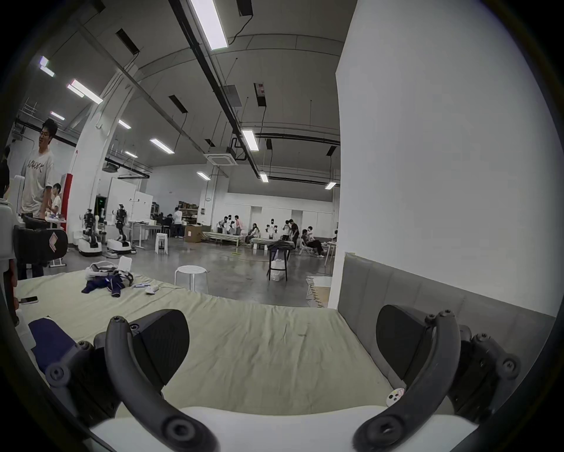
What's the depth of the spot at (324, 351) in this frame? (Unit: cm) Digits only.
55.0
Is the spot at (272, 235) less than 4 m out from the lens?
no
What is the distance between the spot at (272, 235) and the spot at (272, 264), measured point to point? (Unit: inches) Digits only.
219.9
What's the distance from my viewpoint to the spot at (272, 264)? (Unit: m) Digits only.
3.199
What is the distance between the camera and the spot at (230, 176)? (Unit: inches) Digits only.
354.6
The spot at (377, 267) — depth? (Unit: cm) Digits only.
61.6
